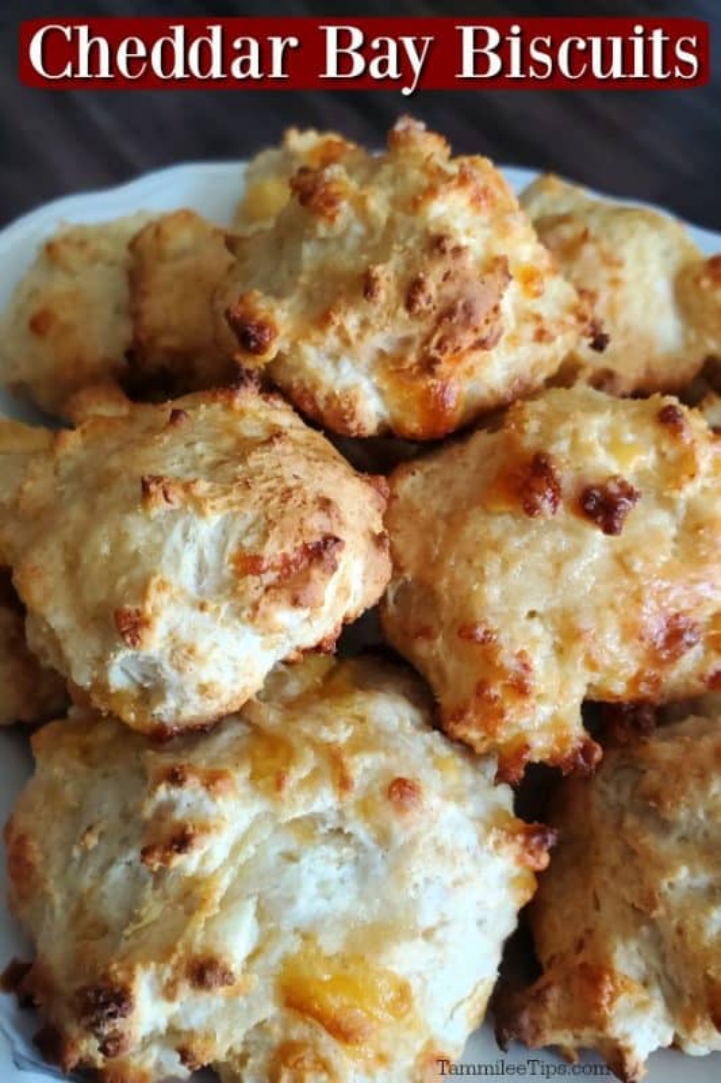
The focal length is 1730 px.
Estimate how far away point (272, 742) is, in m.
0.28
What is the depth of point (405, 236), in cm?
29.7
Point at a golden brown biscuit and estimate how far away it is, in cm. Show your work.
Pixel: (559, 569)
Edges: (448, 731), (675, 401)
Size in pixels = sqrt((675 - 448)**2 + (731 - 401)**2) = 401 px
True size ~ 6.8 cm
Distance from the camera = focal length * true size / size in pixels = 1730 * 6.8 / 401 = 29.3 cm
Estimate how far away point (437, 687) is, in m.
0.30
